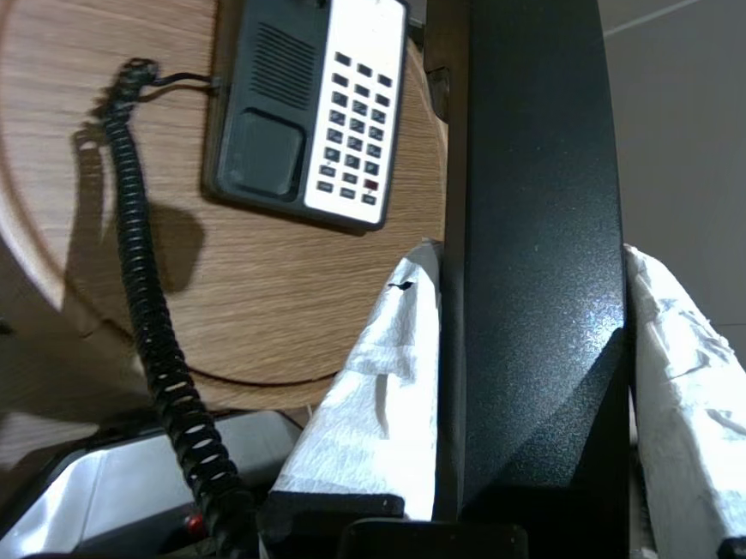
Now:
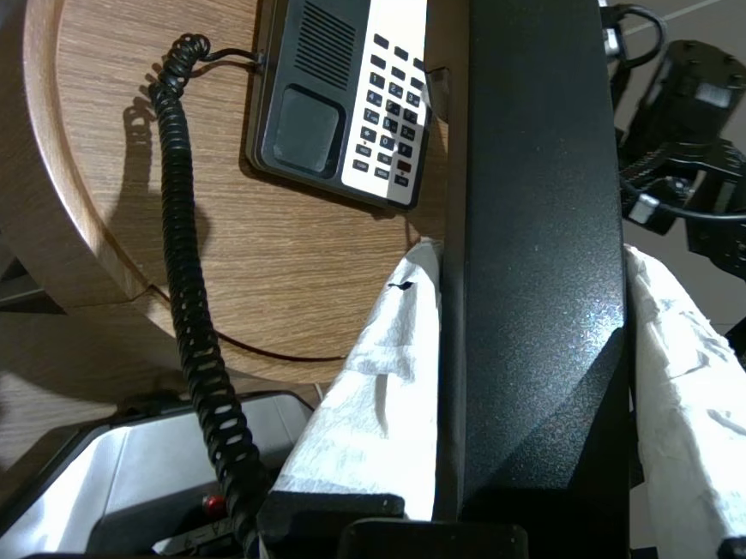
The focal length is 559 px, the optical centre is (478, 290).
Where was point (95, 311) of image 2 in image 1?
[53, 345]
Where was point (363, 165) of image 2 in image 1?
[328, 185]
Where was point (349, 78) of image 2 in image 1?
[310, 98]
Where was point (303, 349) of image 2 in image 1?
[271, 374]
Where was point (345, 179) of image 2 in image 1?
[308, 201]
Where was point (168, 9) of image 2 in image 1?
[117, 34]
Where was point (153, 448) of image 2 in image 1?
[128, 472]
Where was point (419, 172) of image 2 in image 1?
[388, 190]
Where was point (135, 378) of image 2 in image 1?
[117, 396]
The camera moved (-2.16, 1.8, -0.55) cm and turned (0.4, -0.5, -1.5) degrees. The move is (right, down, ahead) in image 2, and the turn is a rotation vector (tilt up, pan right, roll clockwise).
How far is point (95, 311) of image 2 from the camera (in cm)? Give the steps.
Match in image 1: (53, 345)
Lens distortion: too large to triangulate
Depth ≈ 38.0 cm
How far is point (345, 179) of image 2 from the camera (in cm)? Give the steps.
Match in image 1: (308, 201)
Lens distortion: small
Corrected for the turn = (308, 201) rotated by (-0.4, 0.5, 1.5) degrees = (316, 201)
Shift in x = 316 − 345 = -29 px
Pixels from centre = 316 − 478 = -162 px
Depth = (focal length × move right − pixels from centre × move ahead) ÷ shift = (559 × (-2.16) − (-162) × (-0.55)) ÷ (-29) = (-1207.44 − 89.1) ÷ (-29) = -1296.54 ÷ (-29) = 44.7 cm
